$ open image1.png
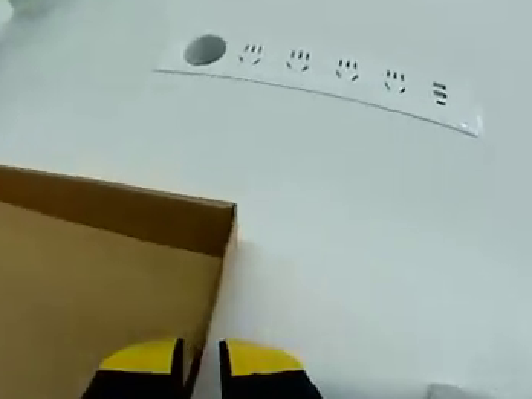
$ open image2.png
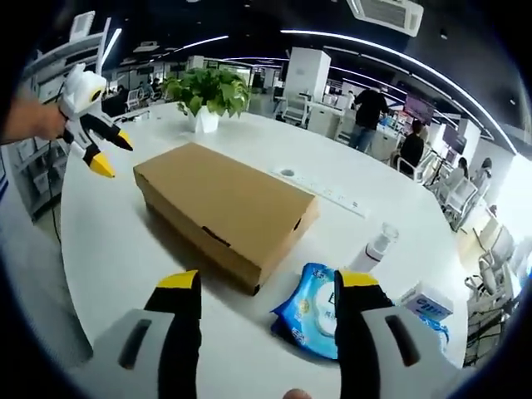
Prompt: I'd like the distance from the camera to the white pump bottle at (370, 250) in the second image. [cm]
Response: 19.2 cm

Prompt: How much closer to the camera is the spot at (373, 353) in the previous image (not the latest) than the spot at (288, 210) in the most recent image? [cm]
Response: 5.0 cm

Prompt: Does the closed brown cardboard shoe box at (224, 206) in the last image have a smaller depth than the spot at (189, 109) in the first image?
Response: Yep

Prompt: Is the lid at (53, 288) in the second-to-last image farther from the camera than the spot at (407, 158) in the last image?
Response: Nope

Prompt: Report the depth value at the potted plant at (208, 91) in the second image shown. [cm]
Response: 55.5 cm

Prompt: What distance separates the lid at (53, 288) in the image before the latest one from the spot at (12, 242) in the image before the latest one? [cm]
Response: 6.3 cm

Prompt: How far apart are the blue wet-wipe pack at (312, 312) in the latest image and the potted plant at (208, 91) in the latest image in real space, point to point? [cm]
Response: 71.5 cm

